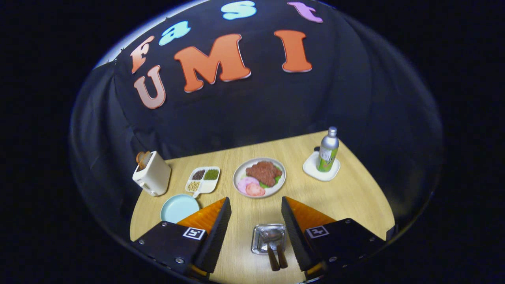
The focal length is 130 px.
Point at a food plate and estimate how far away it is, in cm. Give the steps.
Location: (259, 177)
Edge pixels: (232, 177), (285, 177)
Apparent size = 285 − 232 = 53 px
True size ≈ 20.5 cm
Depth = focal length × true size / apparent size = 130 × 20.5 / 53 = 50.3 cm
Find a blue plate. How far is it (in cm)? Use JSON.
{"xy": [179, 208], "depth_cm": 40.4}
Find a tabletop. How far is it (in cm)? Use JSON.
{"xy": [355, 197], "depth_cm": 31.3}
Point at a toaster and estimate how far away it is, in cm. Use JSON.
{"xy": [152, 174], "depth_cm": 43.5}
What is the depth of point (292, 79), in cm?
52.4
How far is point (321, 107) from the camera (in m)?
0.62
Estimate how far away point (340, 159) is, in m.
0.48
